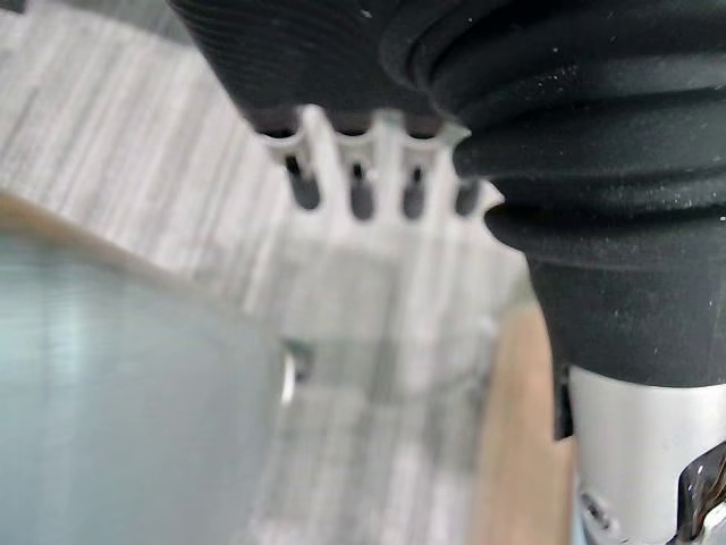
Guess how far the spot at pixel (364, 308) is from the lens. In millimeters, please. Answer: Looks like 511 mm.
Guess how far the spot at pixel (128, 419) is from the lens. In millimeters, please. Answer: Looks like 135 mm.
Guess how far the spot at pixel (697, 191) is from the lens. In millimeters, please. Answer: Looks like 48 mm.
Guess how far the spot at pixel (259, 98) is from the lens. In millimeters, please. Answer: Looks like 92 mm.
